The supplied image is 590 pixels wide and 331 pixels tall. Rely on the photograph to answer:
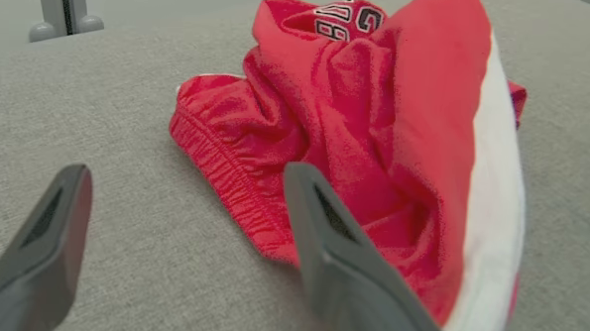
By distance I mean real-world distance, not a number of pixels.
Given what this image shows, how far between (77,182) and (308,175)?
0.047 m

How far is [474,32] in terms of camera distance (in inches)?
9.42

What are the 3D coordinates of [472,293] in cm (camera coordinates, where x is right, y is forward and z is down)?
(5.2, 16.0, 3.9)

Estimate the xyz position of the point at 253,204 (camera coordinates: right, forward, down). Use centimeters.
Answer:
(-2.0, 22.9, 1.8)

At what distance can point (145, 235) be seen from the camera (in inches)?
8.43

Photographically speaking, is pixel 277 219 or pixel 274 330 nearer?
pixel 274 330

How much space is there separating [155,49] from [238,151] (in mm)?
172

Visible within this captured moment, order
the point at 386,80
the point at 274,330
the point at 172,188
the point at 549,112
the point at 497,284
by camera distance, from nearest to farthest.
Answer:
the point at 497,284 → the point at 274,330 → the point at 386,80 → the point at 172,188 → the point at 549,112

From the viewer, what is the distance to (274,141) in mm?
234

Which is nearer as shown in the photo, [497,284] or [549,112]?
[497,284]

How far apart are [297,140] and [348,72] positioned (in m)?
0.038

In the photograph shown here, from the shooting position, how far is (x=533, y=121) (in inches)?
13.57

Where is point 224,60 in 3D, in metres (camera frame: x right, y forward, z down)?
(-0.051, 0.349, -0.076)

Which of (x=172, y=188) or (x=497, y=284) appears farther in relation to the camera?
(x=172, y=188)

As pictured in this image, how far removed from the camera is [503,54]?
42.5 centimetres

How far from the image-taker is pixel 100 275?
0.195 m

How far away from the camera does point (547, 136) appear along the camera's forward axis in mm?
334

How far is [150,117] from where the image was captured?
0.282m

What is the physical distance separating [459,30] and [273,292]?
5.73 inches

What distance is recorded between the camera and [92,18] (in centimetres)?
68.1

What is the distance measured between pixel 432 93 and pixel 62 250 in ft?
0.533

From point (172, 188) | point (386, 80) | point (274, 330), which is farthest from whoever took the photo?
point (172, 188)
